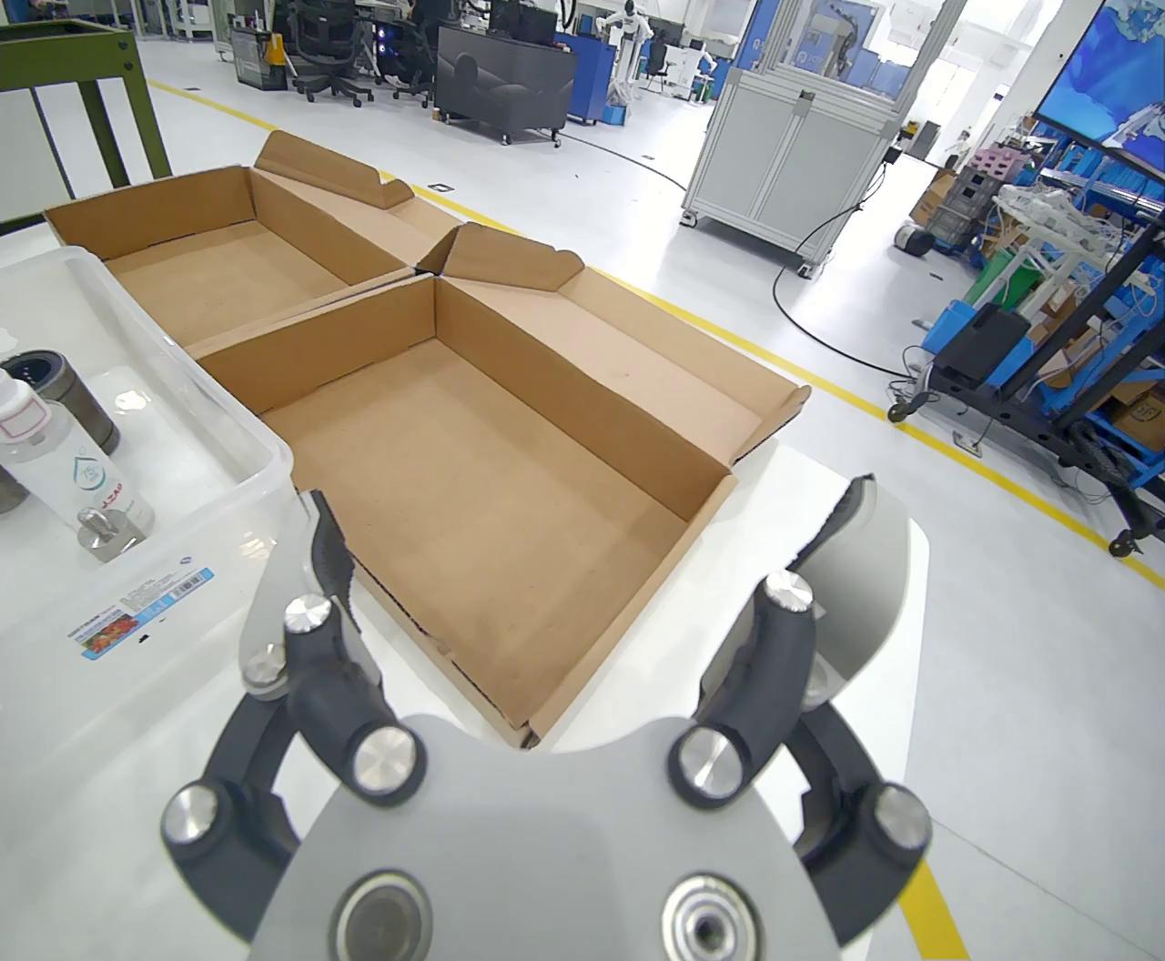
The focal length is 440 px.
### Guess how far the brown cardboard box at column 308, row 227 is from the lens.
Somewhere near 47.7cm.

